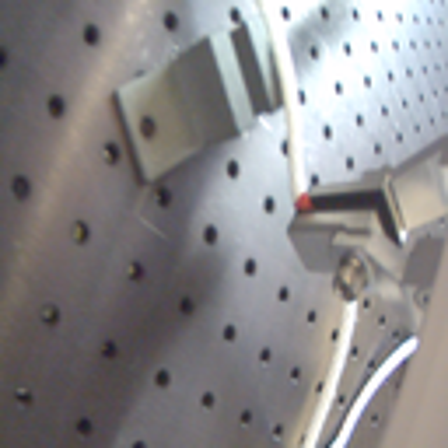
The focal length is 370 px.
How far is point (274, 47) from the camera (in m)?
0.131
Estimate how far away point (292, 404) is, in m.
0.185
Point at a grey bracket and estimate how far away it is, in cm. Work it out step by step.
Position in the image: (215, 89)
Opposite edges: (129, 138), (272, 57)
Apparent size = sqrt((272 - 129)^2 + (138 - 57)^2) = 164 px
Actual size: about 5.8 cm
Distance from the camera = focal length * actual size / apparent size = 370 * 5.8 / 164 = 13.1 cm
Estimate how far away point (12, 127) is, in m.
0.106
